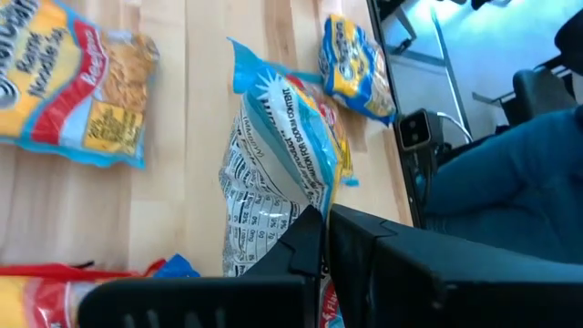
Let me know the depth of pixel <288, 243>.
2.9 inches
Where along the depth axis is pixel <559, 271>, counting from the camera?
1.6 inches
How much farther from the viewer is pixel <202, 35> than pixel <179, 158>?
2.0 inches
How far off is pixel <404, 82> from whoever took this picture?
65.3 inches
